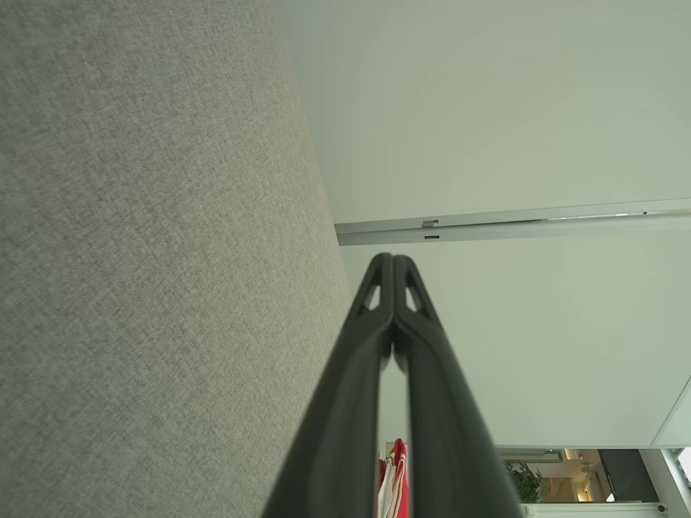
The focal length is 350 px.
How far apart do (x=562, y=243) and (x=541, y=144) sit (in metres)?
0.25

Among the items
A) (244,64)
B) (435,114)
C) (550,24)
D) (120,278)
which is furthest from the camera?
(435,114)

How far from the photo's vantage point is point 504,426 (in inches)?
45.11

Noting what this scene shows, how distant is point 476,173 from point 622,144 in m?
0.25

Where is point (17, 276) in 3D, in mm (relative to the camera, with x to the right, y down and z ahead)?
(-100, 5, 114)

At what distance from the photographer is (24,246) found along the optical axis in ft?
0.38

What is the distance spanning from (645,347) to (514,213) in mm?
579

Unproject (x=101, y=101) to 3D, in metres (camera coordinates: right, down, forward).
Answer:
(-0.093, -0.061, 0.140)

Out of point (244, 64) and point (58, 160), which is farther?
point (244, 64)

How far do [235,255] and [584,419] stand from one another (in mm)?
1302

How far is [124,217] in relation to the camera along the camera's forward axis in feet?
0.49

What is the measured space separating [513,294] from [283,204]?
2.359 feet

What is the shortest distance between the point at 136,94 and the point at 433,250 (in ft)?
2.31

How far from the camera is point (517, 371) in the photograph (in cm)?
97.5

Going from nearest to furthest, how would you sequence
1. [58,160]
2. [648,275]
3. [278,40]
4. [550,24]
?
[58,160] → [278,40] → [550,24] → [648,275]

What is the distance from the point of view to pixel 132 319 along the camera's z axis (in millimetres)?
152

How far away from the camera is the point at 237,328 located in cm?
21.9

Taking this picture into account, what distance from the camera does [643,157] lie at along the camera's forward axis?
1.837 ft

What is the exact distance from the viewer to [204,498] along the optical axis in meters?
0.19

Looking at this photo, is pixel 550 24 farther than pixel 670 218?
No

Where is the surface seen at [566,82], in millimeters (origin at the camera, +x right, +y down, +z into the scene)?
(343, -276, 507)

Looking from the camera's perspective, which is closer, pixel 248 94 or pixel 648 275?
pixel 248 94

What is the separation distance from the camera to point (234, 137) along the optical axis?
0.22 m
